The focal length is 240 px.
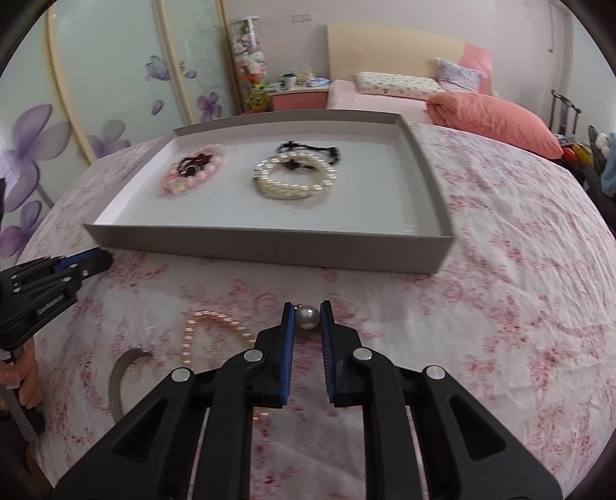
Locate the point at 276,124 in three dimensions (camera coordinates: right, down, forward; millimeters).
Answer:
(-39, -160, 273)

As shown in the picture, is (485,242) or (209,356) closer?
(209,356)

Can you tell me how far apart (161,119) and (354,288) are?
4.979ft

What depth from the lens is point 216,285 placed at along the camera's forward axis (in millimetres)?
147

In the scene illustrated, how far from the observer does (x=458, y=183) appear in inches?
7.75

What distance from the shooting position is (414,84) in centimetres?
127.2

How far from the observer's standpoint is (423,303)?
12.6cm

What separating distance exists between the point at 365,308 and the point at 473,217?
5.15 inches

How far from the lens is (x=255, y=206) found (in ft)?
0.631

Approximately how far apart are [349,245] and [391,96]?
5.522ft

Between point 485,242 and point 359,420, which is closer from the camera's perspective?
point 359,420

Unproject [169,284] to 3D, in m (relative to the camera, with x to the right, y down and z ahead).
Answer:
(-0.100, 0.025, 0.151)

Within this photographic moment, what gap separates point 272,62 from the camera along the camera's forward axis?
5.278ft

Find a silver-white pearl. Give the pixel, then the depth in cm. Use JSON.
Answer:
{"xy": [307, 318], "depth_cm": 12.0}

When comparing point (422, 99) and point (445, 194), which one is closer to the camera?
point (445, 194)

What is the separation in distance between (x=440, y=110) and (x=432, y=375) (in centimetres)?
136.5

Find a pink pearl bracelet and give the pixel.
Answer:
(216, 331)

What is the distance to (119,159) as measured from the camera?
0.369 metres

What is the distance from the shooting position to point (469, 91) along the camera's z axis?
1275 millimetres
